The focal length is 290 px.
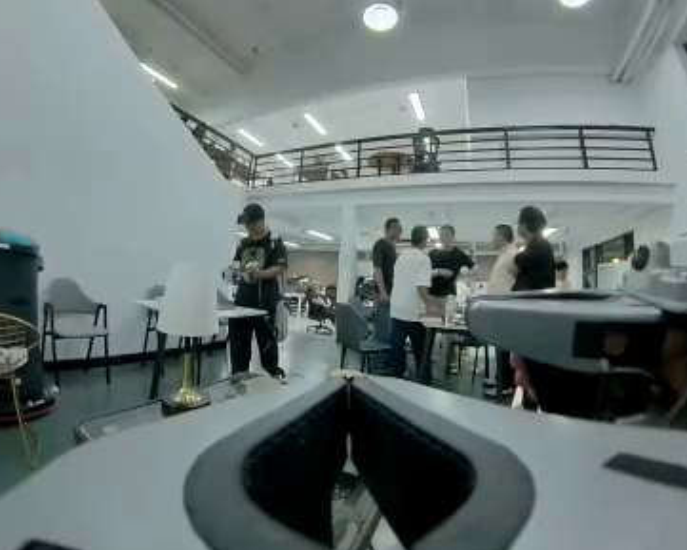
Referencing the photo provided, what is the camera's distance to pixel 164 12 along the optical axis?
3612 mm

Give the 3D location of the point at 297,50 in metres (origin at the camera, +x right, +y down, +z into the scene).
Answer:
(-0.980, -4.763, 4.978)

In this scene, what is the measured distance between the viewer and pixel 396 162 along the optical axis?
4996mm

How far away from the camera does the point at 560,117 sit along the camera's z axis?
3714 mm

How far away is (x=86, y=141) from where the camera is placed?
1.735m

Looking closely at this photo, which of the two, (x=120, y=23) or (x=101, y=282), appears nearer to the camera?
(x=101, y=282)

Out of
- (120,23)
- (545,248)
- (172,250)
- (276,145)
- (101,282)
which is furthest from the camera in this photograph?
(276,145)

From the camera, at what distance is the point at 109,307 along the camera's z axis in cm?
215.0

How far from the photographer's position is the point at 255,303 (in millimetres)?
2433

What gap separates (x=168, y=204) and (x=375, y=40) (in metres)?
4.873

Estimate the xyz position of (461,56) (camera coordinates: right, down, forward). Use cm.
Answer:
(218.3, -392.9, 411.1)

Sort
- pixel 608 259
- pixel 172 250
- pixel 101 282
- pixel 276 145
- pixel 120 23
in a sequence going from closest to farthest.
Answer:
pixel 101 282, pixel 172 250, pixel 120 23, pixel 608 259, pixel 276 145

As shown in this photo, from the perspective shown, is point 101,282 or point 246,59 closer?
point 101,282

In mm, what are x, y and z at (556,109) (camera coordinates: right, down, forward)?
(3682, -2732, 3742)

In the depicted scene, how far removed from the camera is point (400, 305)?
104.70 inches

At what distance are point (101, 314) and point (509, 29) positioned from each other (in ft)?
23.336

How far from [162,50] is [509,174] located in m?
7.559

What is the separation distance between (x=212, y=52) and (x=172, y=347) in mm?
6189

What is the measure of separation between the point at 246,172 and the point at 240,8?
133.61 inches

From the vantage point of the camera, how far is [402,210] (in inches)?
187.85

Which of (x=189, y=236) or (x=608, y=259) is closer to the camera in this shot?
(x=189, y=236)

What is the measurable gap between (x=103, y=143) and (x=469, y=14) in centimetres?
591.1

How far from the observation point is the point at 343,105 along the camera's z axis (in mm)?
6377
